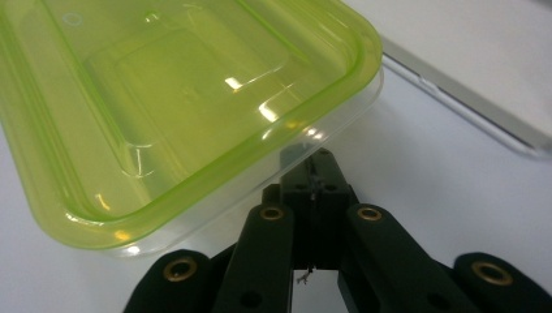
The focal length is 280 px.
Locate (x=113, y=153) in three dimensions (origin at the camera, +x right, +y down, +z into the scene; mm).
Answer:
(-71, -1, 124)

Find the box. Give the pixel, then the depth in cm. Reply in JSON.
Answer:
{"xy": [163, 98], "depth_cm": 14.3}

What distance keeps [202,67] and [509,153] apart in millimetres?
159

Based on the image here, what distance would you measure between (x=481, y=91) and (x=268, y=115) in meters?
0.098

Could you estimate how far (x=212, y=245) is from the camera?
0.328 ft

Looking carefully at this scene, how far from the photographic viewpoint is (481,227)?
0.117m

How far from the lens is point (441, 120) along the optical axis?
14.0cm

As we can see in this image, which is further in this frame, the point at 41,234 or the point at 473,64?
the point at 473,64

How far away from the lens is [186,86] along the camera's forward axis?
147mm

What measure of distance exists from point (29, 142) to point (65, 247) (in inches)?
2.06

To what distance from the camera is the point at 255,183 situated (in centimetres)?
10.7

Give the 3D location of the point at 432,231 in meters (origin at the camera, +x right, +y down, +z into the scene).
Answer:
(0.065, 0.031, 0.117)

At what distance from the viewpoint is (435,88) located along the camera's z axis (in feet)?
0.462

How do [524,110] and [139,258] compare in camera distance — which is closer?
[139,258]

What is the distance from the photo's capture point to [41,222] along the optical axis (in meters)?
0.107

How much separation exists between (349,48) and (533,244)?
0.384 ft

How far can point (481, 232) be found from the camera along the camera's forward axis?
4.57 inches

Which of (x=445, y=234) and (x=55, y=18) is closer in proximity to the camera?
(x=445, y=234)
